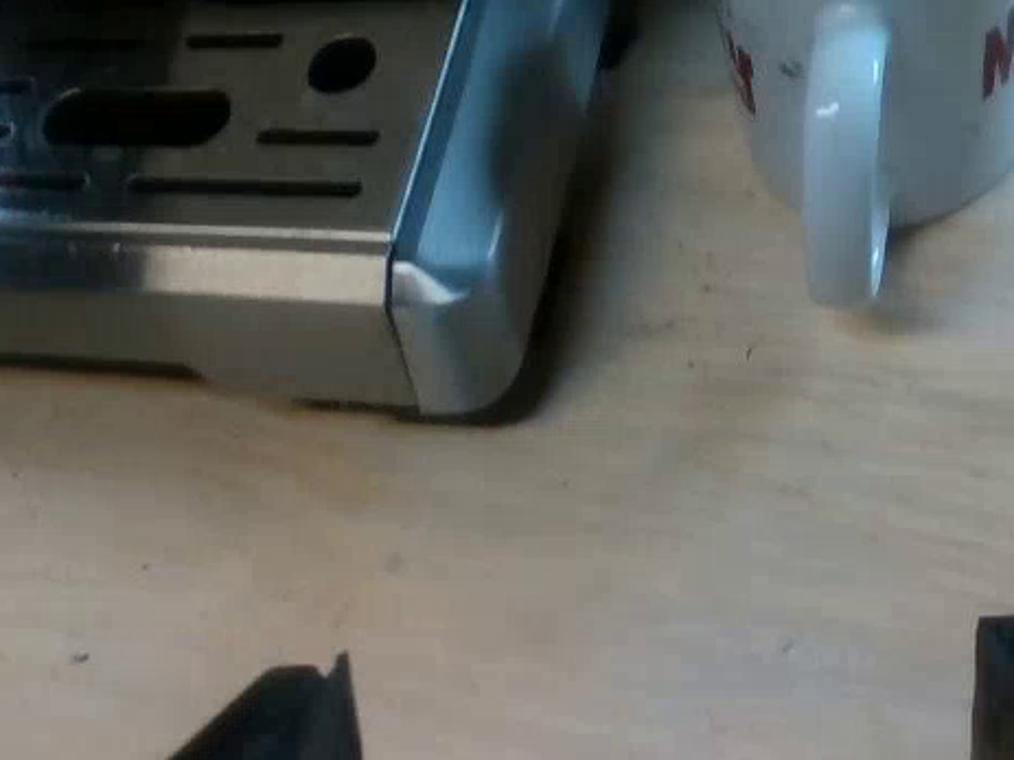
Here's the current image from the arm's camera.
Input: How far off is the white curved handle from whoever took this picture?
Output: I'd estimate 29.1 cm.
Input: I'm curious how wide the white curved handle is.
Output: roughly 1.6 cm
Input: How far does the camera sit from the white mug?
Output: Estimated at 29.1 cm.
Input: What is the longest measurement of the white curved handle?
Output: 6.7 cm or so.
